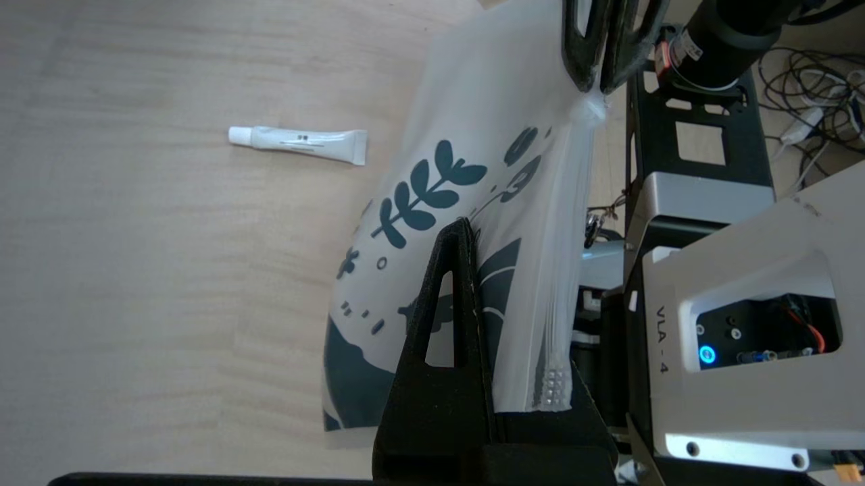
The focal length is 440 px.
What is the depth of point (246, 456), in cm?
19.7
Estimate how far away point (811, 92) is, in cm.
135.5
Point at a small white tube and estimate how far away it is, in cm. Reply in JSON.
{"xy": [340, 146], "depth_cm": 25.1}
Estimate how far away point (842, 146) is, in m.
1.32
